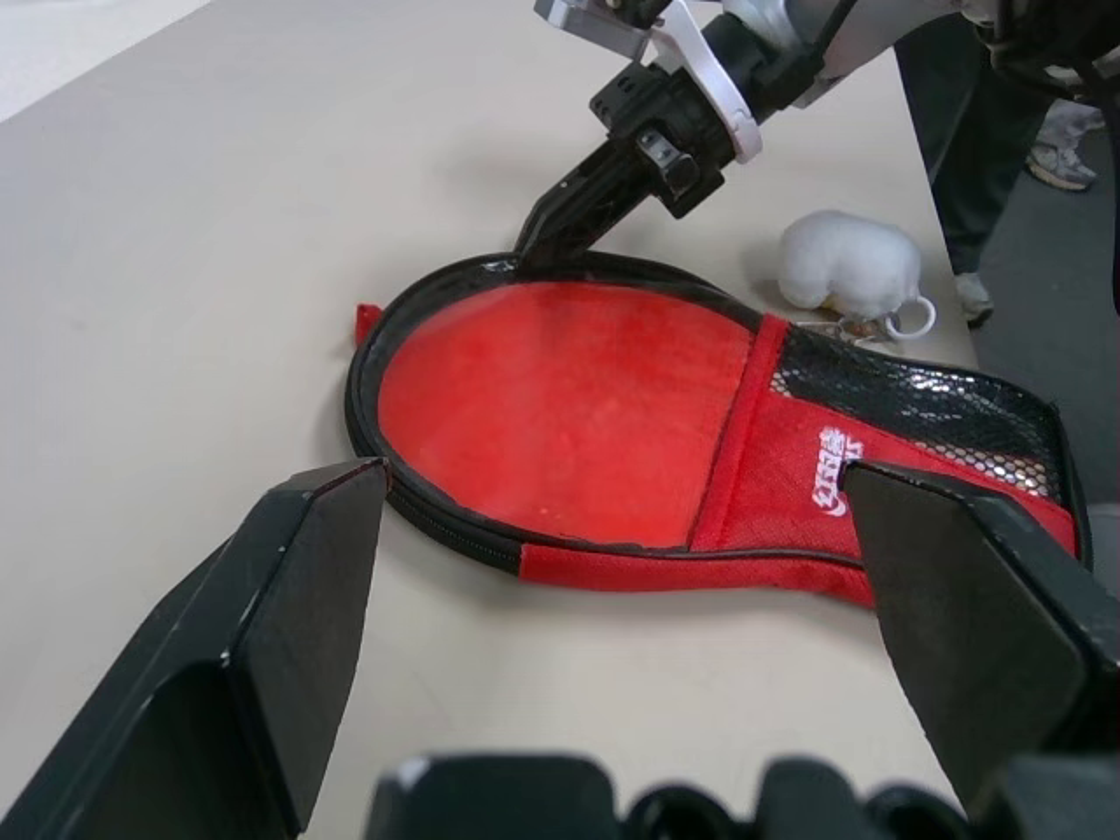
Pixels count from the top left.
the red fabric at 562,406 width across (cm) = 13.2
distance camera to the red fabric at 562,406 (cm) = 26.8
